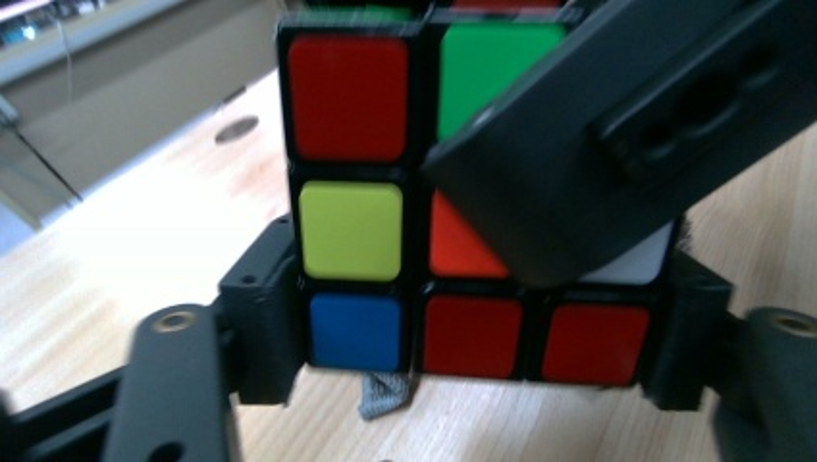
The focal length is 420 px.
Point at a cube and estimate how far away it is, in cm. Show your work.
Pixel: (353, 231)
Endpoints: (301, 231), (401, 231)
Apparent size = 401 − 301 = 100 px
Real size ≈ 1.8 cm
Depth = focal length × real size / apparent size = 420 × 1.8 / 100 = 7.6 cm
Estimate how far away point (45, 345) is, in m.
0.254
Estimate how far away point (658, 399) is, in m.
0.077
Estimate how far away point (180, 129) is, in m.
1.496
